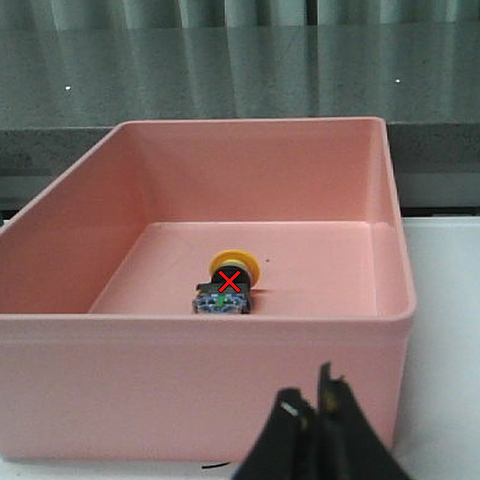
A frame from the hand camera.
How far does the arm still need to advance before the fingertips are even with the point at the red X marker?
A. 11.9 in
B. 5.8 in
A.
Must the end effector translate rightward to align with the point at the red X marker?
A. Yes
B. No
B.
